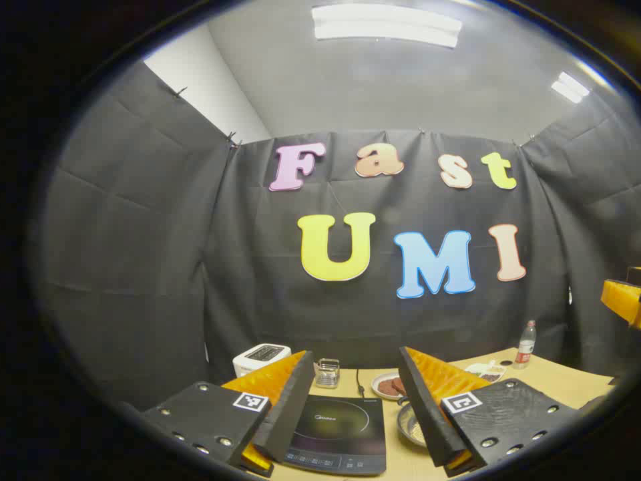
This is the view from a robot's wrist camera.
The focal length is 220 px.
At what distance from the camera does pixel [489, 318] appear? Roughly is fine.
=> About 70 cm
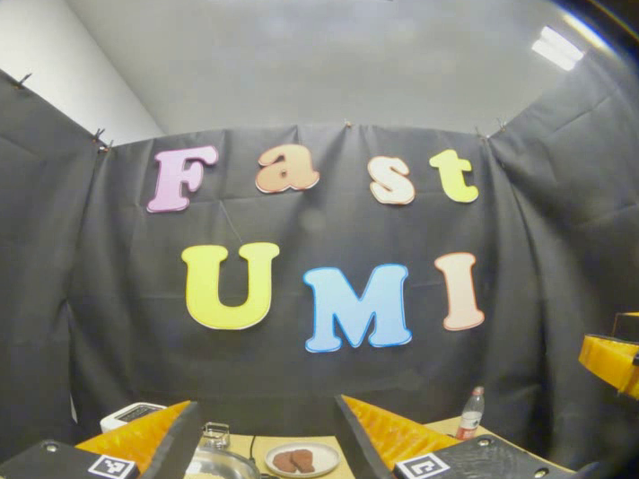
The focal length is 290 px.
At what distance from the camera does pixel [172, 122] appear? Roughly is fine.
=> About 229 cm
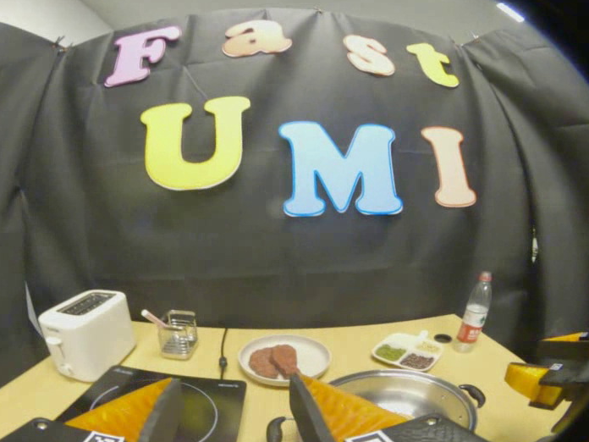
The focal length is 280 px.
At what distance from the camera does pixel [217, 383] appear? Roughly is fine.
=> About 39 cm
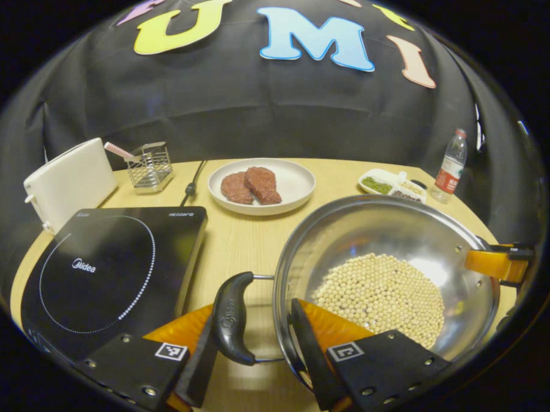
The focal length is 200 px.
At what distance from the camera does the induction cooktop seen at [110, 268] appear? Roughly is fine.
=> About 14 cm
